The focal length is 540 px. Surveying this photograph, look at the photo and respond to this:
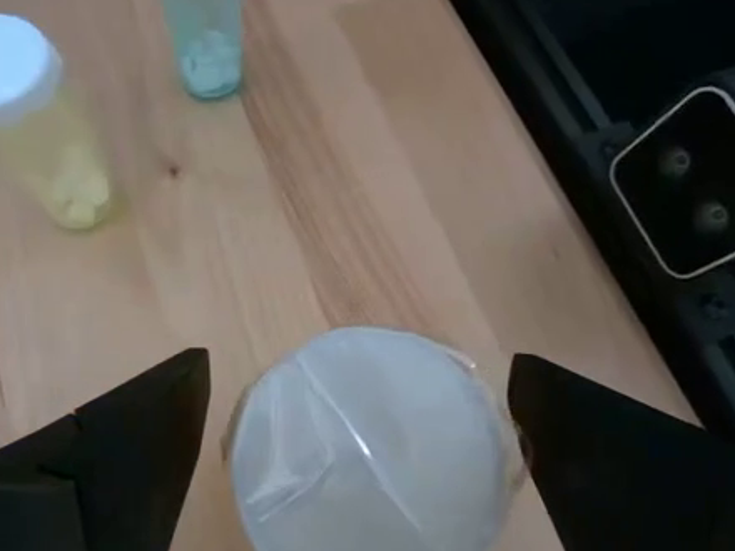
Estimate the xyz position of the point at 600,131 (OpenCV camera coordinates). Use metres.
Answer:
(0.082, -0.051, 0.202)

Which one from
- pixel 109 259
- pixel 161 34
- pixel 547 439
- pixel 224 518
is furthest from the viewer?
pixel 161 34

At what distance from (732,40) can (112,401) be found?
28.2 centimetres

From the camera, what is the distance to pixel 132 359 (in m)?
0.153

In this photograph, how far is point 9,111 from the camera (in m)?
0.111

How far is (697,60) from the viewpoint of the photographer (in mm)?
239

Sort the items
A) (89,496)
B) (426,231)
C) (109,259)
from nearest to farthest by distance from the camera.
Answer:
1. (89,496)
2. (109,259)
3. (426,231)

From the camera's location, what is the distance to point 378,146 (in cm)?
19.7

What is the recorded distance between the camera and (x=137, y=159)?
0.595ft

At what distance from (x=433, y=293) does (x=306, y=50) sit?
0.359 ft

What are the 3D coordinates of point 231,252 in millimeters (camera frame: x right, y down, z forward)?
(-44, -7, 172)

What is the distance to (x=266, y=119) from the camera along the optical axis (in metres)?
0.195

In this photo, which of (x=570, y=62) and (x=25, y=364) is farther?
(x=570, y=62)

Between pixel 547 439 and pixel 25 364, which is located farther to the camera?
pixel 25 364

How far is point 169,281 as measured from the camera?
16.5cm

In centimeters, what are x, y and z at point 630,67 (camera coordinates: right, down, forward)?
(10.6, -8.4, 23.1)

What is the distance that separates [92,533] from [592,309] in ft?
0.530

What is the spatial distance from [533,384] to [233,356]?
9.2 centimetres

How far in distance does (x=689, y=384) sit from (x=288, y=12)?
0.197 metres

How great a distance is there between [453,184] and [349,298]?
0.189 ft

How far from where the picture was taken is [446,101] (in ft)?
0.688

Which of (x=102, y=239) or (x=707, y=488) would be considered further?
(x=102, y=239)

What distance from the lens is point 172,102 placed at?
19.3 centimetres
